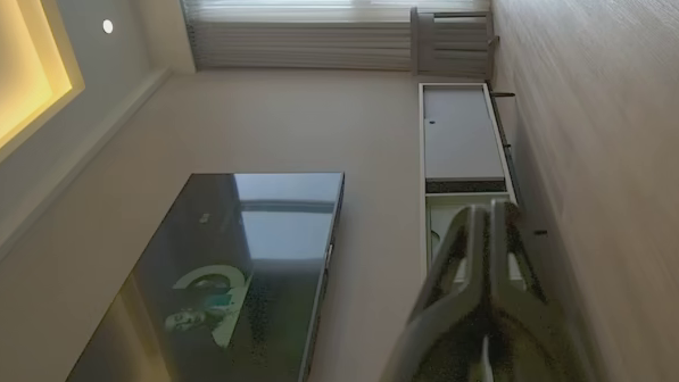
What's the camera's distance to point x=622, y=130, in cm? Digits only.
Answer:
127.0
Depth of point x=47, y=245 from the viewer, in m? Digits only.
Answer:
2.695
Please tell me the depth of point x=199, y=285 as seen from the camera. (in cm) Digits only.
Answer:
221.8
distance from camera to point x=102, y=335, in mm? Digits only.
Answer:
2083
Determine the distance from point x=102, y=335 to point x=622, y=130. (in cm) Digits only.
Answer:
173.8
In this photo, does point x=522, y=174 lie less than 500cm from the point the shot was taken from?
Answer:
Yes.
